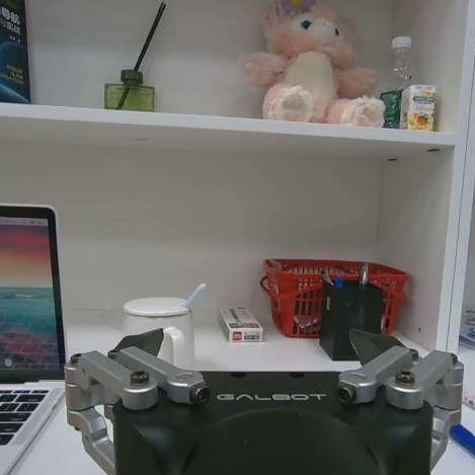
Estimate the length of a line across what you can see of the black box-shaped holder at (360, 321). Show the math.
Physical span ≈ 8.6 cm
Opposite edges: (322, 318), (381, 323)
Span in pixels = √((381 − 322)² + (323 − 318)²) = 59 px
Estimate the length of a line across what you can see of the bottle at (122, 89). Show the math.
Physical span ≈ 8.9 cm
Opposite edges: (105, 88), (154, 91)
Span in pixels = √((154 − 105)² + (91 − 88)²) = 49 px
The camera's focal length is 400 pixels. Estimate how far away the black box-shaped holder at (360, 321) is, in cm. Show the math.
Depth = focal length × physical span ÷ span in pixels = 400 × 8.6 ÷ 59 = 58.3 cm
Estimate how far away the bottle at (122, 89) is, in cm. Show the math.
Depth = focal length × physical span ÷ span in pixels = 400 × 8.9 ÷ 49 = 72.7 cm
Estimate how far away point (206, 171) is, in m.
0.796
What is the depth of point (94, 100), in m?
0.754
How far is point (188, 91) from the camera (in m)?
0.777
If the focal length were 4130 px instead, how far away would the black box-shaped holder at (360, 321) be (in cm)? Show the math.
Depth = focal length × physical span ÷ span in pixels = 4130 × 8.6 ÷ 59 = 602.0 cm
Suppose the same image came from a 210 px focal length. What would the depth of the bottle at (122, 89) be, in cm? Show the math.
Depth = focal length × physical span ÷ span in pixels = 210 × 8.9 ÷ 49 = 38.1 cm
